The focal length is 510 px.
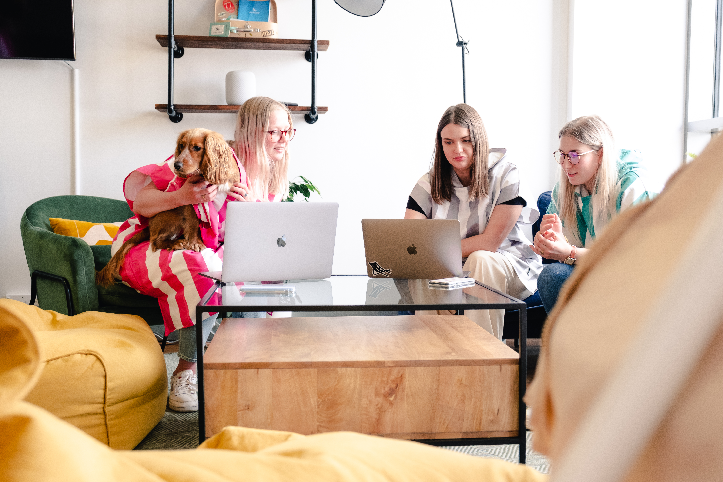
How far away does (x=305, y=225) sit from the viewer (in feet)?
5.18

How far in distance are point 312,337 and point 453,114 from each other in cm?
133

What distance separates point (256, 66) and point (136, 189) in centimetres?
150

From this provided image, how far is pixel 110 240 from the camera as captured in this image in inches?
96.4

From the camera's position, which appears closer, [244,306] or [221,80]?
[244,306]

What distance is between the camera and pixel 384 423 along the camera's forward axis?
1204 mm

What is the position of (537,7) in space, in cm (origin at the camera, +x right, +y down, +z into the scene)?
(118, -155, 339)

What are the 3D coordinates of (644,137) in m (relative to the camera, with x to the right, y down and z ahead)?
(1.72, -0.63, 3.09)

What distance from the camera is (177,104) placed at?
10.4ft

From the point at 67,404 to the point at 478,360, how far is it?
3.40ft

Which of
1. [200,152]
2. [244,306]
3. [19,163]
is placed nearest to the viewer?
[244,306]

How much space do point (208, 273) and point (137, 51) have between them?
6.73 ft

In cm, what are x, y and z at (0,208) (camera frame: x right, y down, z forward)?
(-220, -20, 310)

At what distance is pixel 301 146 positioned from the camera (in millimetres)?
3338

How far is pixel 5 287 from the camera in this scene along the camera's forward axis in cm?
313

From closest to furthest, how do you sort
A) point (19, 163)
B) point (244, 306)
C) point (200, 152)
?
point (244, 306) < point (200, 152) < point (19, 163)

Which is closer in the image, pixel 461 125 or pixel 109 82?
pixel 461 125

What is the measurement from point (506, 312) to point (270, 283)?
0.96 meters

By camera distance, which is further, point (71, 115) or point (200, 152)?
point (71, 115)

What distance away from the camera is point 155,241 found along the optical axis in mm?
1944

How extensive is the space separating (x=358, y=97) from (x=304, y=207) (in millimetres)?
1974

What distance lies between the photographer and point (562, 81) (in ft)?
11.3

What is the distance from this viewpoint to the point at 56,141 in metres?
3.12
